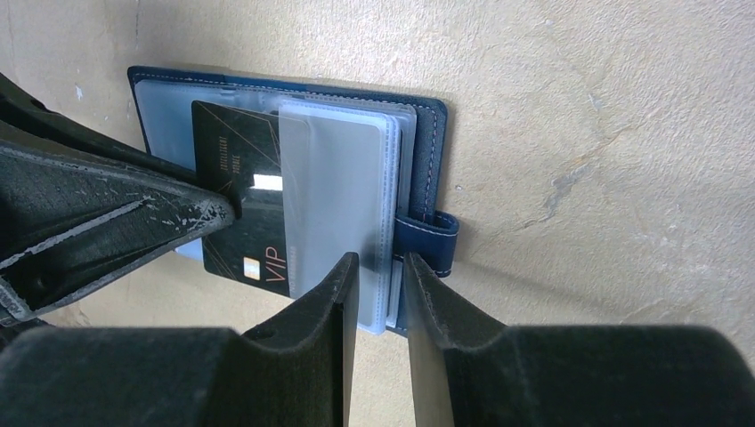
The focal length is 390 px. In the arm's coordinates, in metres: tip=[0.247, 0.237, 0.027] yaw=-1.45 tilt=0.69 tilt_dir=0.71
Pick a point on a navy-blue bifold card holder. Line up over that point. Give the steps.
Navy-blue bifold card holder: at (320, 155)
Spot straight below the gripper: (382, 257)
Error right in the image ≈ -0.026 m
Error up in the image ≈ 0.037 m
Image right, in the arm's axes = (cos(yaw), sin(yaw)) = (cos(-1.45), sin(-1.45)) = (0.121, -0.993)
Image up, in the arm's axes = (-sin(yaw), cos(yaw)) = (0.993, 0.121)
Move = error right · image right + error up · image up = -0.026 · (0.121, -0.993) + 0.037 · (0.993, 0.121) = (0.034, 0.030) m
Target = tip + move = (0.247, 0.237) + (0.034, 0.030) = (0.281, 0.267) m
Length of the move = √(0.034² + 0.030²) = 0.045 m
Lined up before moving (within 0.02 m)? 0.045 ≥ 0.02, so no
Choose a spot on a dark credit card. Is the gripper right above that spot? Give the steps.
Dark credit card: at (237, 146)
Spot straight below the gripper: (382, 257)
Error right in the image ≈ -0.066 m
Error up in the image ≈ 0.039 m
Image right, in the arm's axes = (cos(yaw), sin(yaw)) = (cos(-1.45), sin(-1.45)) = (0.121, -0.993)
Image up, in the arm's axes = (-sin(yaw), cos(yaw)) = (0.993, 0.121)
Move = error right · image right + error up · image up = -0.066 · (0.121, -0.993) + 0.039 · (0.993, 0.121) = (0.031, 0.070) m
Target = tip + move = (0.247, 0.237) + (0.031, 0.070) = (0.278, 0.307) m
Length of the move = √(0.031² + 0.070²) = 0.077 m
Lined up (within 0.02 m)? 0.077 ≥ 0.02, so no
